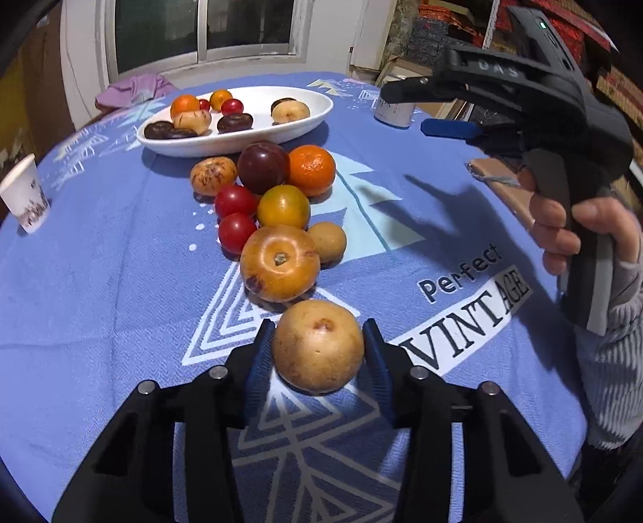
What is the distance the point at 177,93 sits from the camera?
0.392m

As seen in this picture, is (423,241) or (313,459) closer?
(313,459)

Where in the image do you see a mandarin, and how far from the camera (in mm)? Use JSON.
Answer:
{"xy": [312, 169], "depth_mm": 181}

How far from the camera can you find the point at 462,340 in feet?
0.444

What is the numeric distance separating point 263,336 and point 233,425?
44 mm

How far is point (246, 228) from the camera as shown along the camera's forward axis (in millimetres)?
152

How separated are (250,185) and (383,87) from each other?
0.122 m

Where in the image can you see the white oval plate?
(241,147)

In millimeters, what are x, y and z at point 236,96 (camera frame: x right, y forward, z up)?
(-136, 329, 283)

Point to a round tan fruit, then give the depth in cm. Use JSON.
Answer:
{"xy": [318, 346], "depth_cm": 9.7}

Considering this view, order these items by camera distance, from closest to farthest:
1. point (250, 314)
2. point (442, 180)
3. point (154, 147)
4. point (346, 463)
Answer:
point (346, 463) → point (250, 314) → point (154, 147) → point (442, 180)

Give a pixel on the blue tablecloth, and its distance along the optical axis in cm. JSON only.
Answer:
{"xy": [121, 282], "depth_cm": 13.7}

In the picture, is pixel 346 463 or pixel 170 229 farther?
pixel 170 229

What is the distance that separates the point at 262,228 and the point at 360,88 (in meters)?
0.549

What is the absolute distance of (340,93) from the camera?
438 mm

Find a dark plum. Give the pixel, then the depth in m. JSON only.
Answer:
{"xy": [263, 167], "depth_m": 0.161}

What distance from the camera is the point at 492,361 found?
126 mm

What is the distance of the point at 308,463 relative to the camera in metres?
0.090

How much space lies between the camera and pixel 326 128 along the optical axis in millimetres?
306

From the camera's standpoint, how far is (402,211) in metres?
0.213

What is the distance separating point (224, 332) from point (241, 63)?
145.6 cm

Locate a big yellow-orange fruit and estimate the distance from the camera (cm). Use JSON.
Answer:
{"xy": [280, 264], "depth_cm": 12.5}

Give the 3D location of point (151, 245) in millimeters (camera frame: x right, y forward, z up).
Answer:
(-129, 160, 15)
